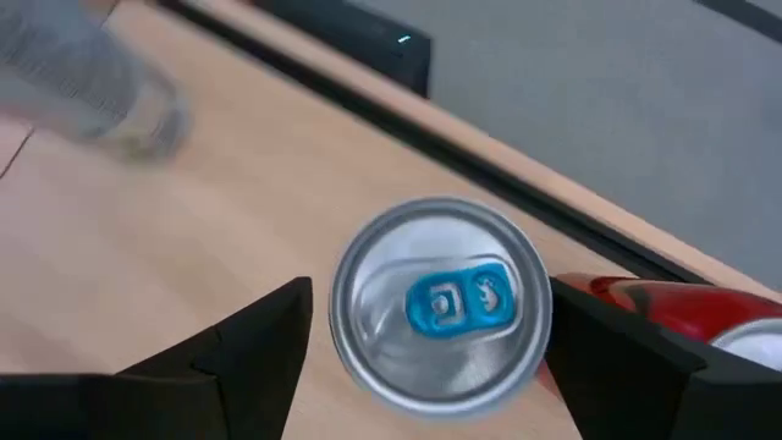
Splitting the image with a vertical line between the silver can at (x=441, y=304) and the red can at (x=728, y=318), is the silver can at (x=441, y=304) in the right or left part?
left
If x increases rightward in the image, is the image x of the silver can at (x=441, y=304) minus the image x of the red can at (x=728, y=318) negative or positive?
negative
